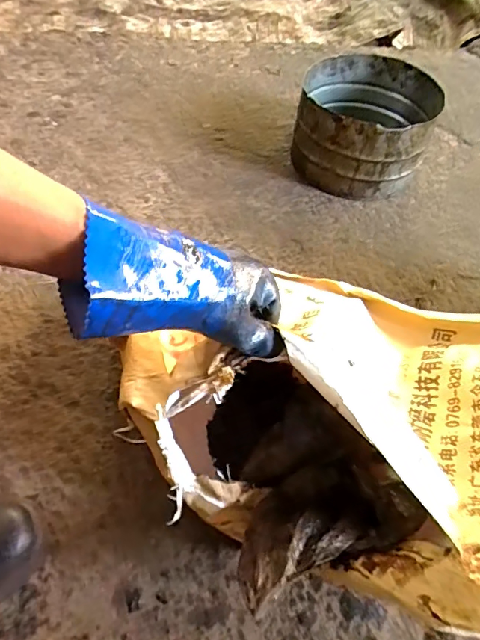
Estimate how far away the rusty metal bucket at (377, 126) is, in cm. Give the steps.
Edge pixels: (297, 108), (444, 108)
Actual size ≈ 28.2 cm
Apparent size = 444 − 297 = 147 px
Focal length ≈ 460 px
Depth = focal length × actual size ÷ apparent size = 460 × 28.2 ÷ 147 = 88.2 cm
